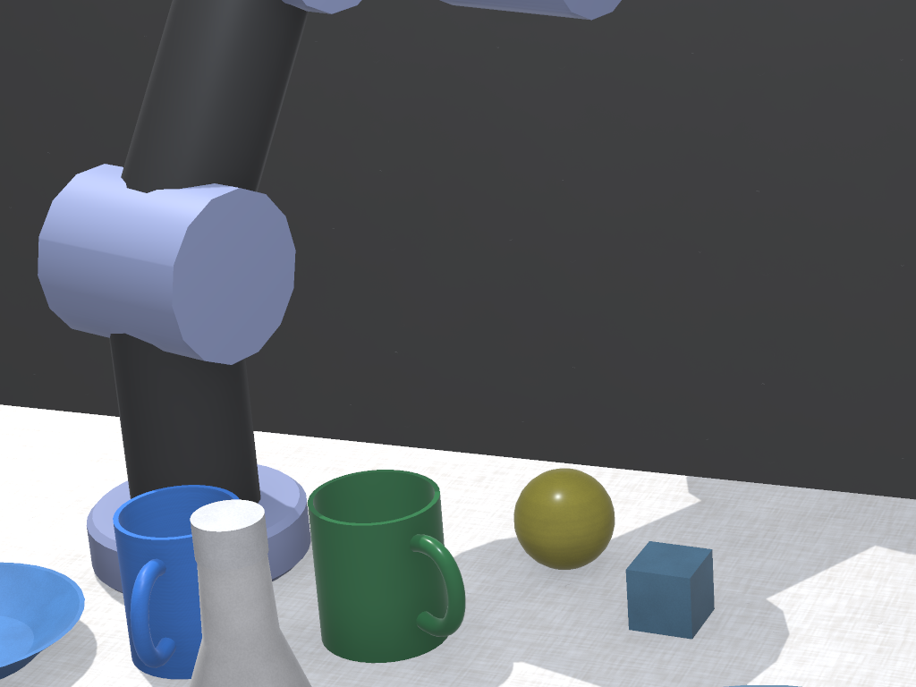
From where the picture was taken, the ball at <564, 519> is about 1.36 m away.
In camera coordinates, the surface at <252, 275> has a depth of 1.36 m.
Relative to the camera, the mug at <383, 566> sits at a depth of 1.28 m.
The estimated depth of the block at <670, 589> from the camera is 1.30 m.
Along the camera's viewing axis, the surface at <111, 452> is 1.61 m out.
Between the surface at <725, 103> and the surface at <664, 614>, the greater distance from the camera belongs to the surface at <725, 103>.
